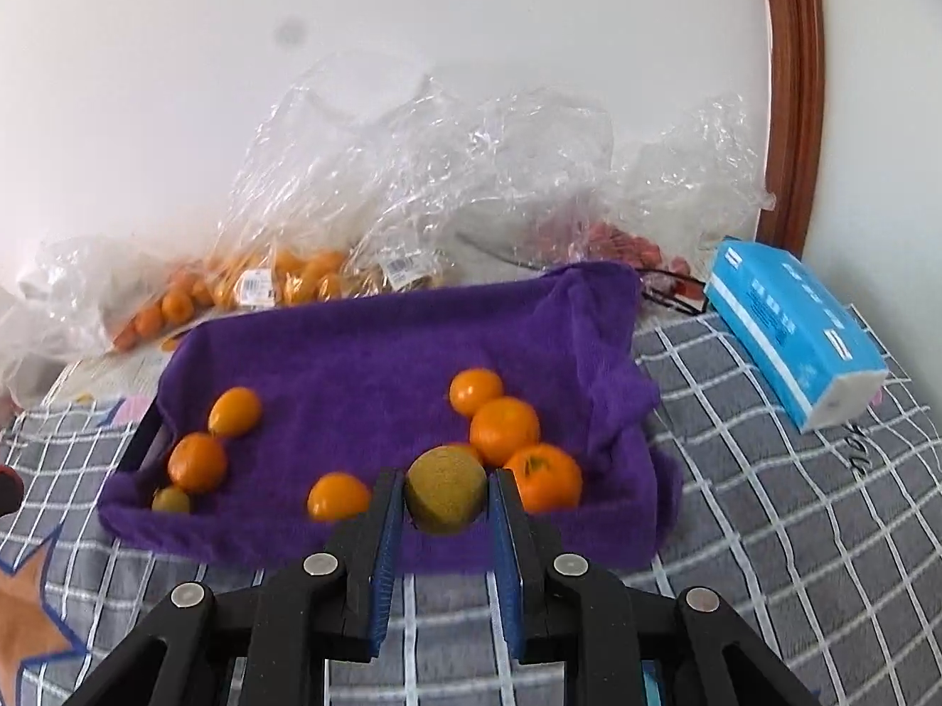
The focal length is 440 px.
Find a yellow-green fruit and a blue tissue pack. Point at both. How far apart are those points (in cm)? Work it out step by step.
Yellow-green fruit: pixel (446, 484), depth ~ 11.1 cm
Blue tissue pack: pixel (822, 365), depth ~ 19.3 cm
Difference across the image ~ 23.1 cm
Depth difference = 19.3 - 11.1 = 8.2 cm
Straight-line distance = sqrt(difference across the image**2 + depth difference**2) = sqrt(23.1**2 + 8.2**2) = 24.5 cm
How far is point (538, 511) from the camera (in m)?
0.192
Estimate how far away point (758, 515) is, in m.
0.183
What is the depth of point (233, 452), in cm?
27.4
